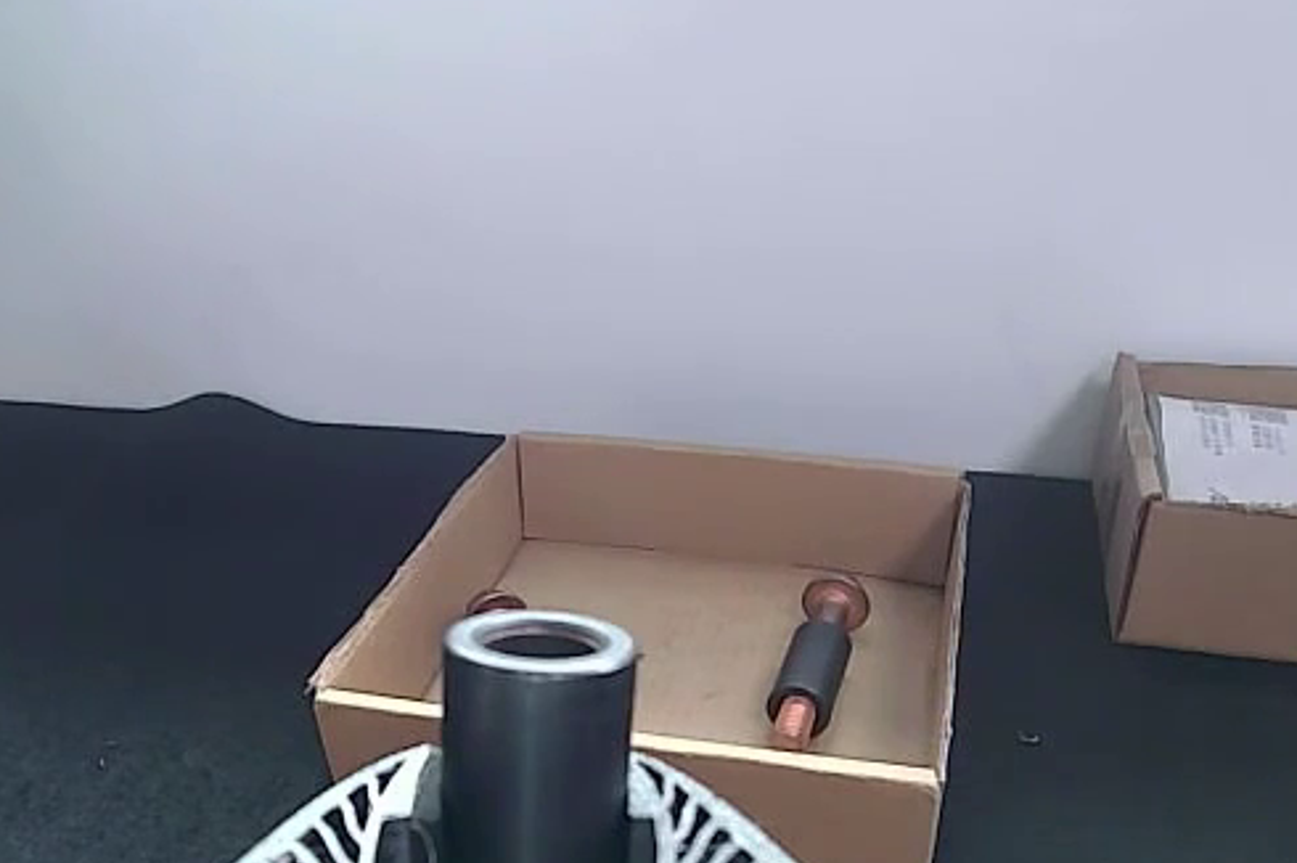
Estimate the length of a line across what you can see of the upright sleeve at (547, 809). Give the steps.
Physical span: about 1.8 cm
Edges: (442, 808), (625, 811)
Span in pixels = sqrt((625 - 442)^2 + (811 - 808)^2) = 183 px
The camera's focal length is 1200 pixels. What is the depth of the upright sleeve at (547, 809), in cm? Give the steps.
Depth = focal length * physical span / span in pixels = 1200 * 1.8 / 183 = 11.8 cm
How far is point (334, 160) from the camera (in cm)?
48.9
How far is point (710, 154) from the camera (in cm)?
45.1
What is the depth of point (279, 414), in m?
0.57
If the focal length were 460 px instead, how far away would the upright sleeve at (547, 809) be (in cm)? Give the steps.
Depth = focal length * physical span / span in pixels = 460 * 1.8 / 183 = 4.5 cm
